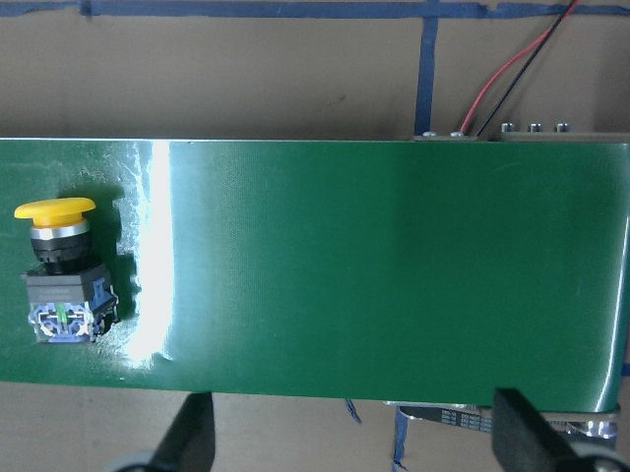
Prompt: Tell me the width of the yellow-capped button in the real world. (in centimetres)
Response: Close to 1.5 centimeters.

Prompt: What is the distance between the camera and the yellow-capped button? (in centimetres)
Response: I'd say 24.8 centimeters.

